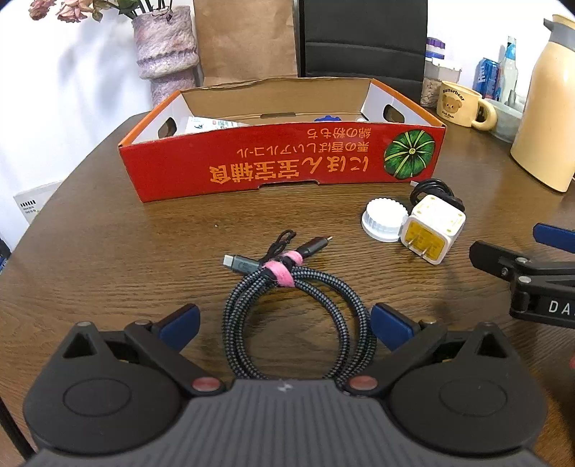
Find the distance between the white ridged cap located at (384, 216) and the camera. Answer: around 20.7 centimeters
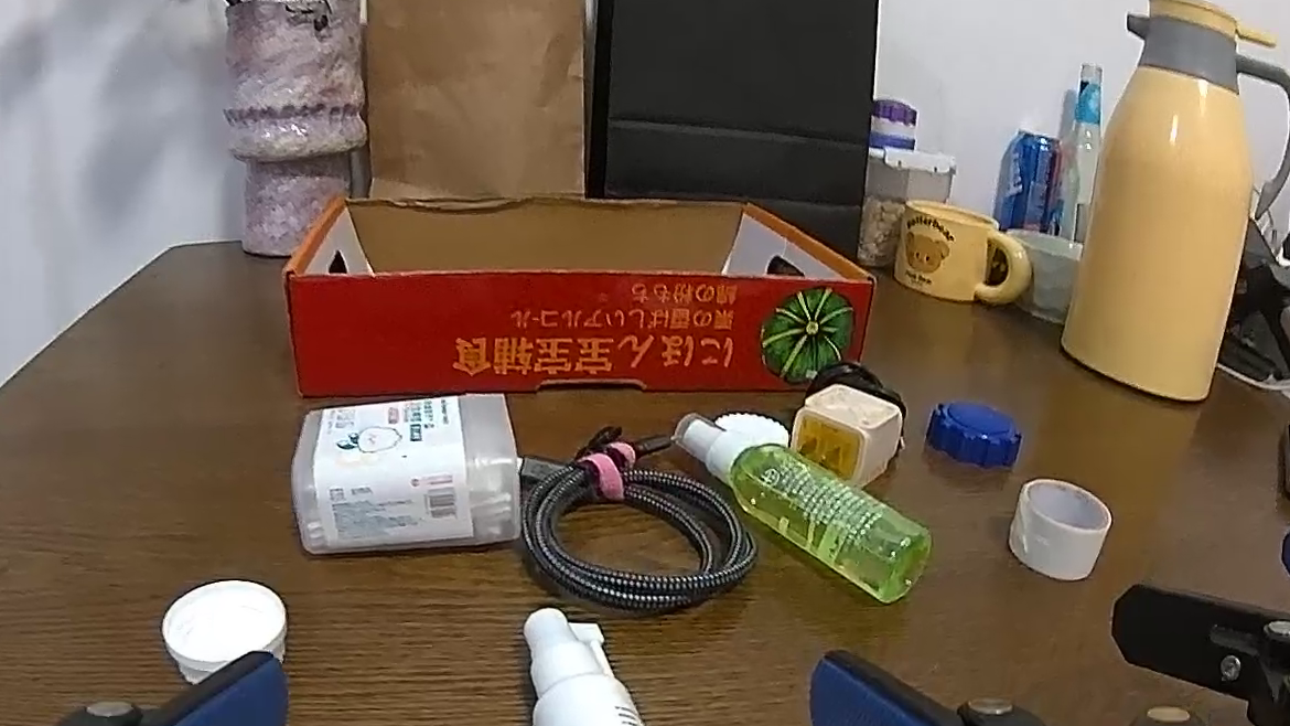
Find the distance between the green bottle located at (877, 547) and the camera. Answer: around 28.1 centimeters
